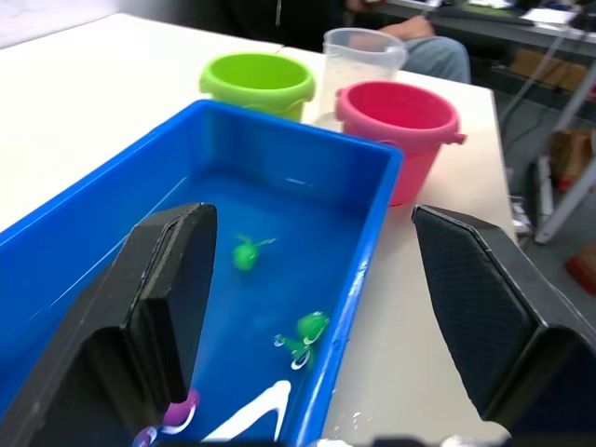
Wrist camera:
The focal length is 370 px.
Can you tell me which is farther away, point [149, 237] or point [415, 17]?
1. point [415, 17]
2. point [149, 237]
1.
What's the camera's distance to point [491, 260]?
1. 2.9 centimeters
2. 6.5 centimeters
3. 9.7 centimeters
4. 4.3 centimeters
2.
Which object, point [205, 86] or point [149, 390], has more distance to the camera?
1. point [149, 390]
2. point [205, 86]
2.
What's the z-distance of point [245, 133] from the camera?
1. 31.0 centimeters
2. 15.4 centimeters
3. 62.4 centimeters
1.
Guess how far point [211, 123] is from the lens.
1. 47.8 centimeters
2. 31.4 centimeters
2.
